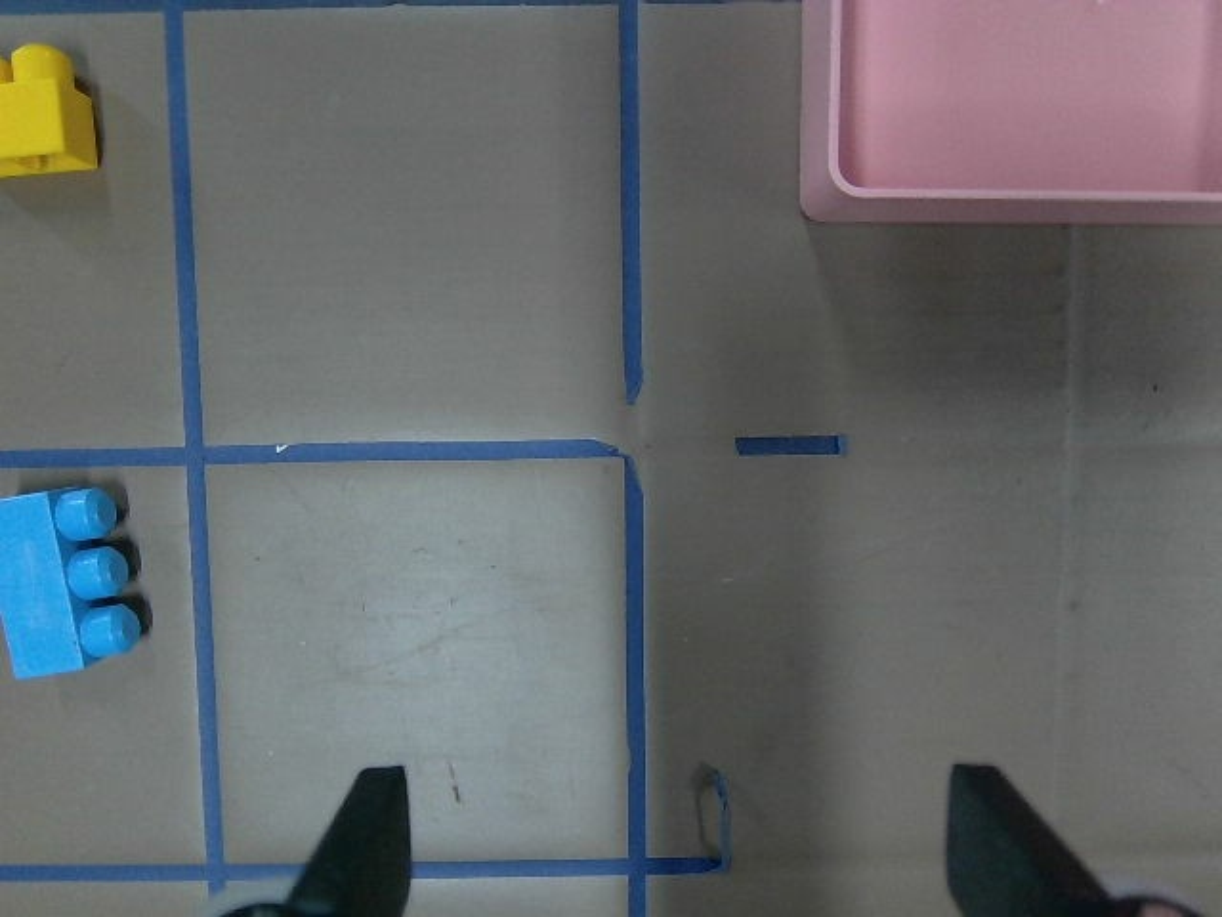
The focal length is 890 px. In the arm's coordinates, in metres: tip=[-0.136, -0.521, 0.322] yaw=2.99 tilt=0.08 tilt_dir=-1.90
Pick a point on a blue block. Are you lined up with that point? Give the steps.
Blue block: at (62, 577)
Going straight down, the gripper lands at: (635, 545)
Offset right in the picture: about -0.299 m
Offset up in the picture: about -0.008 m
Picture right, in the arm's axes = (cos(yaw), sin(yaw)) = (cos(2.99), sin(2.99)) = (-0.989, 0.151)
Picture up, in the arm's axes = (-sin(yaw), cos(yaw)) = (-0.151, -0.989)
Move = offset right * picture right + offset up * picture up = -0.299 * (-0.989, 0.151) + (-0.008) * (-0.151, -0.989) = (0.297, -0.037) m
Target = tip + move = (-0.136, -0.521) + (0.297, -0.037) = (0.161, -0.558) m
Length of the move = sqrt(0.297^2 + (-0.037)^2) = 0.299 m
Lined up (within 0.02 m)? 0.299 >= 0.02, so no
